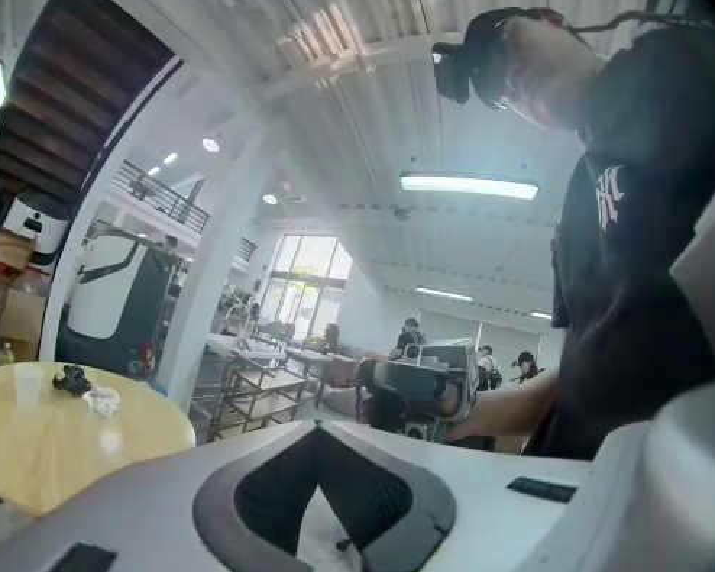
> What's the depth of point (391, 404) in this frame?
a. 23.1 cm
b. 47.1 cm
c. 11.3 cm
a.
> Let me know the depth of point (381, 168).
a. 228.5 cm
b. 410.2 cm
a.
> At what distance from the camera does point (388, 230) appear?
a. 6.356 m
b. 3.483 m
b.
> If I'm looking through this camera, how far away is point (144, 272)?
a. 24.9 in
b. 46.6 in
b.
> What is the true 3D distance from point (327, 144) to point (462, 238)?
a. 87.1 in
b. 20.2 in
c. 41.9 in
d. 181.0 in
a.
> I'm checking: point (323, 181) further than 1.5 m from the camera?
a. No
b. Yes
b.
